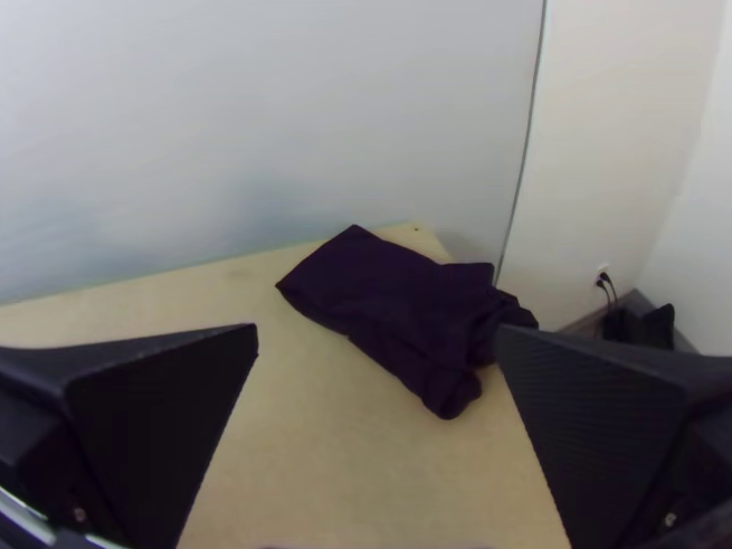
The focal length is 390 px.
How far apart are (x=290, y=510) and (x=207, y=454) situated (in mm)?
292

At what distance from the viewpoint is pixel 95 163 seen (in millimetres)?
447

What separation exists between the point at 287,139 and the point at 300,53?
0.133m

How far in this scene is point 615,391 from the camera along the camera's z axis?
0.056 m

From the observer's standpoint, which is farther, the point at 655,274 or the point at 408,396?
the point at 655,274

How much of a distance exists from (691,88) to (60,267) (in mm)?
1721

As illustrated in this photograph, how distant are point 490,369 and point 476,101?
1.529 feet

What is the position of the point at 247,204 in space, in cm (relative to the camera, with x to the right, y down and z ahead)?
(-19.1, -11.0, 59.0)

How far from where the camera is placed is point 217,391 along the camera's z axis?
0.084 m

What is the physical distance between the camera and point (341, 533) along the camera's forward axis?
29.1 cm

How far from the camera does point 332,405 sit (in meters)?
0.396

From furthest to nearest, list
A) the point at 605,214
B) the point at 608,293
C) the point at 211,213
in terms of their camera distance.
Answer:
1. the point at 608,293
2. the point at 605,214
3. the point at 211,213

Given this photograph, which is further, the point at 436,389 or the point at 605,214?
the point at 605,214

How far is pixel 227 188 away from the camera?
0.560m

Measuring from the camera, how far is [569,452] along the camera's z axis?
0.069 metres

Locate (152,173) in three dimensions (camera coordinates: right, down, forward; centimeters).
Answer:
(-32.2, -14.3, 49.7)

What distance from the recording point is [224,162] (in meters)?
0.532

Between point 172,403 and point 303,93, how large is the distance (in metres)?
0.530

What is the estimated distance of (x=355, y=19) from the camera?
0.459 m

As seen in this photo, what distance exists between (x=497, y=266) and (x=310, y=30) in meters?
0.716

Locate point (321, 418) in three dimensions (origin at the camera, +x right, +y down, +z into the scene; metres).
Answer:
(-0.047, 0.152, 0.383)

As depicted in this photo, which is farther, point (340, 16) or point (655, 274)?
point (655, 274)

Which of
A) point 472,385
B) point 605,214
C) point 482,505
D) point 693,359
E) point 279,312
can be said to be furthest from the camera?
point 605,214
